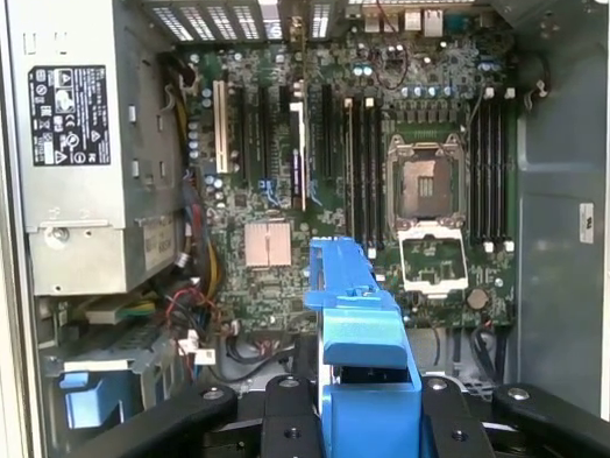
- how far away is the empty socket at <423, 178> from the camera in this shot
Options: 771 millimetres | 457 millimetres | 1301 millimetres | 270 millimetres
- 457 millimetres
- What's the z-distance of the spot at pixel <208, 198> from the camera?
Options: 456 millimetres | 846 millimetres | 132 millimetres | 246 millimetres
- 456 millimetres
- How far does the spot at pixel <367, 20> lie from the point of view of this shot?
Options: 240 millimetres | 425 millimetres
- 425 millimetres
